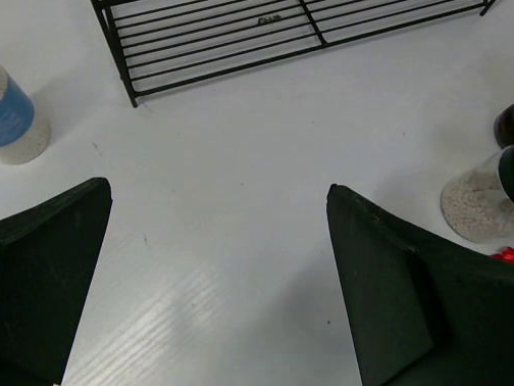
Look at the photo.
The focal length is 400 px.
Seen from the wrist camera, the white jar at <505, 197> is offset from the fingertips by 20.8 centimeters to the right.
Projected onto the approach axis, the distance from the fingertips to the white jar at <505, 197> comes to 7.7 centimeters.
